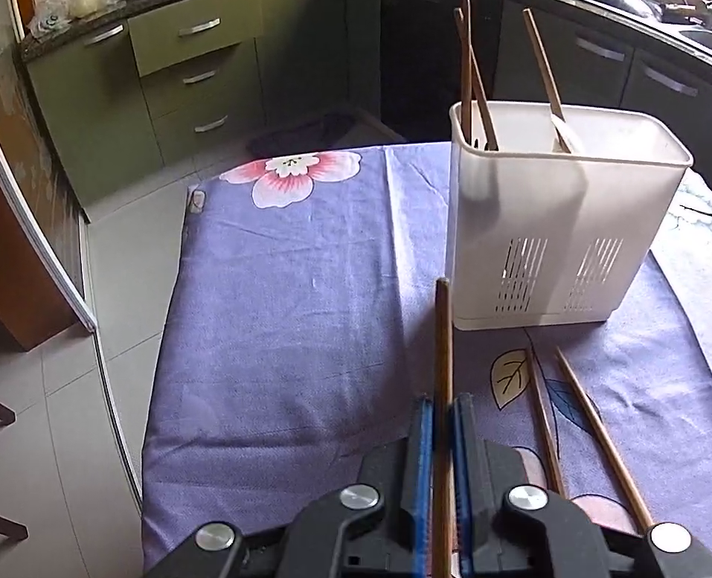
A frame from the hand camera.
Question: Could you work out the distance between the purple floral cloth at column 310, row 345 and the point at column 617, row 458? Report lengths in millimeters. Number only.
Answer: 230

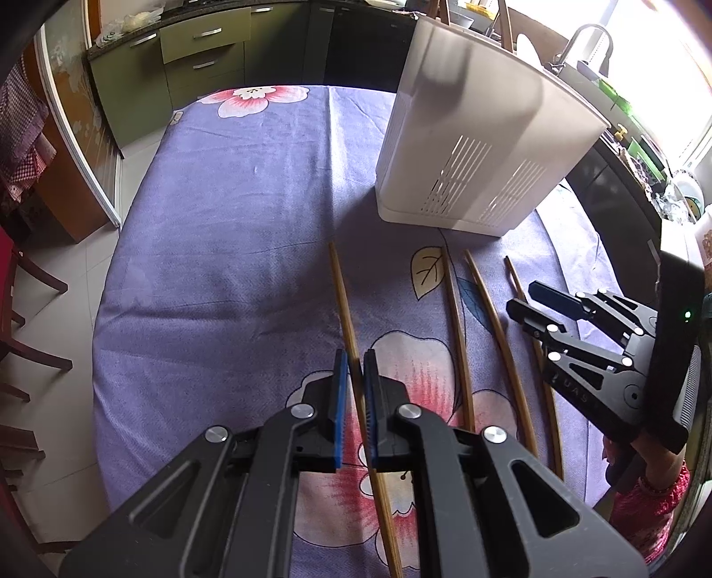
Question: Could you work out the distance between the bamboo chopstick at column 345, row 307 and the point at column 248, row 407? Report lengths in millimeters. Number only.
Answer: 87

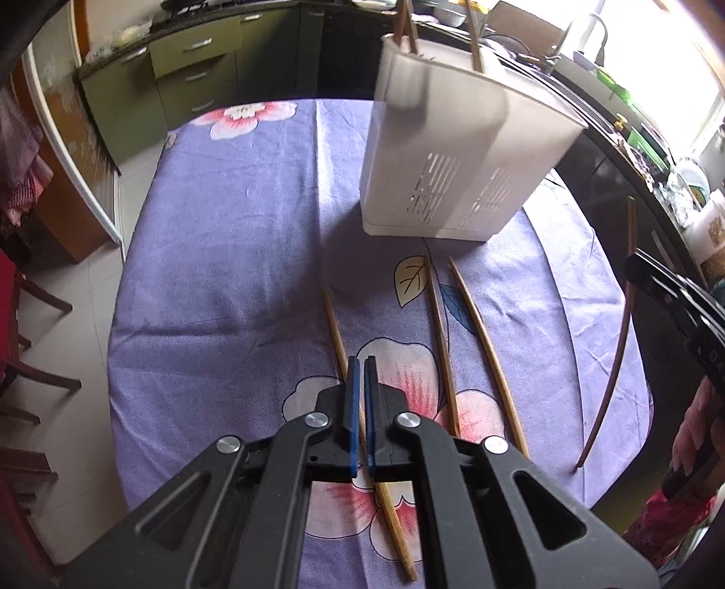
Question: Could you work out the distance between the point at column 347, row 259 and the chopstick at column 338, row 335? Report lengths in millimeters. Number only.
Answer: 64

